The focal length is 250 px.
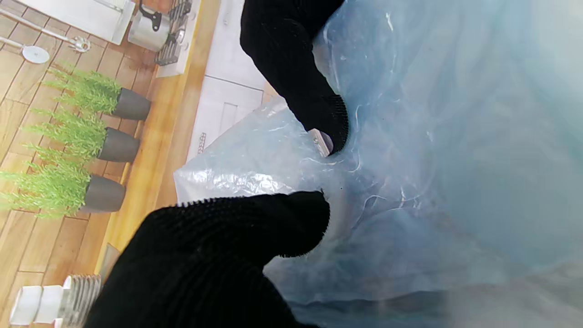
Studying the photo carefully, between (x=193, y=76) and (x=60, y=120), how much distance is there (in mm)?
237

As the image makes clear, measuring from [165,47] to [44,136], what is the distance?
26.9 cm

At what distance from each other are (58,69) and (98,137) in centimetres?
12.2

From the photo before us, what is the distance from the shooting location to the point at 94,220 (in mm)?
363

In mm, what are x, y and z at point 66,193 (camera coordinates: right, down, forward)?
(-309, 30, 349)

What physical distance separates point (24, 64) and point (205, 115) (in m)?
0.270

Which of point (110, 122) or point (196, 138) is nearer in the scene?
point (110, 122)

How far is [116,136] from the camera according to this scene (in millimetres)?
408

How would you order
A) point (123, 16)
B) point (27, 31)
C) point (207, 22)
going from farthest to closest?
point (207, 22)
point (123, 16)
point (27, 31)

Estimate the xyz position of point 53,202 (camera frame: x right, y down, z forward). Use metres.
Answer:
(-0.318, 0.042, 0.337)

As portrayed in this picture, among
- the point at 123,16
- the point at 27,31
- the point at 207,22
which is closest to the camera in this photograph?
the point at 27,31

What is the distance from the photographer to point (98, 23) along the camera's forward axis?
0.442m

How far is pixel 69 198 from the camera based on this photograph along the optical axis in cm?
34.9

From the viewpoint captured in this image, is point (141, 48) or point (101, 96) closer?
point (101, 96)

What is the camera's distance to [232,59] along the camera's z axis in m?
0.553

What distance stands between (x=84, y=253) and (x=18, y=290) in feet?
0.239

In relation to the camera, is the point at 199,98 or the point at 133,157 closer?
the point at 133,157

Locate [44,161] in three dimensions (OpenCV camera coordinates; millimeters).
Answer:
(-337, -15, 344)

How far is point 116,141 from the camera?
40.5 centimetres

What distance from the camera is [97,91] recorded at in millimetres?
410

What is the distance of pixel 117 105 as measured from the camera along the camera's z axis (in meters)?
0.422

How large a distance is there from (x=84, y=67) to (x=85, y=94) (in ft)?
0.164

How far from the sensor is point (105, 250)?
0.360 m
